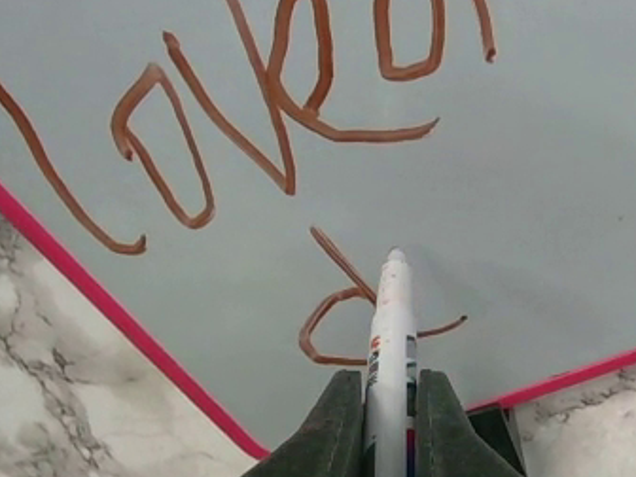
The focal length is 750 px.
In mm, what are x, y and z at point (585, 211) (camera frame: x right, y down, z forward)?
(76, -8, 204)

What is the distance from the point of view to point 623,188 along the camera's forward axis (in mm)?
199

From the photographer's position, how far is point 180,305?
0.234 m

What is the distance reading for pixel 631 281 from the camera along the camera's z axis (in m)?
0.217

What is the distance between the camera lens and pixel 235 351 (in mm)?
243

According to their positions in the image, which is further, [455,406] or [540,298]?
[540,298]

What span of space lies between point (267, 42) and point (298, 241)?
58 millimetres

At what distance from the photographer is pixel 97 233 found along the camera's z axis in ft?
0.722

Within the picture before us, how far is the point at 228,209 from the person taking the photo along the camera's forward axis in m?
0.213

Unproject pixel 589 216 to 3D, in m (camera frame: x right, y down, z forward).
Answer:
(0.077, -0.006, 0.205)

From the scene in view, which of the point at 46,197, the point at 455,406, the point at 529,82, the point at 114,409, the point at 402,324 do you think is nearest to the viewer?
the point at 455,406

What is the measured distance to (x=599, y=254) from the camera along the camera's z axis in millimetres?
212

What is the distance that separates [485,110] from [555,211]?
3.8 cm

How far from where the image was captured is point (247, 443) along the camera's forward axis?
27.0 centimetres

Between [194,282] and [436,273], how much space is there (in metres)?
0.072

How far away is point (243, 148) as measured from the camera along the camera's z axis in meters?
0.202

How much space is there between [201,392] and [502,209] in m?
0.119

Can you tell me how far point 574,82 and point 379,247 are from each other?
2.80 inches

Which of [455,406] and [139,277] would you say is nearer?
[455,406]

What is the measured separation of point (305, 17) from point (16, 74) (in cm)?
7.2

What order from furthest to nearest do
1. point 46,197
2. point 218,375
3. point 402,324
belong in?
point 218,375, point 46,197, point 402,324

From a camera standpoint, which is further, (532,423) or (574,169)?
(532,423)

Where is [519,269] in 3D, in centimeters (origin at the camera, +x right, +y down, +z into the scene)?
(6.0, 0.9, 21.8)
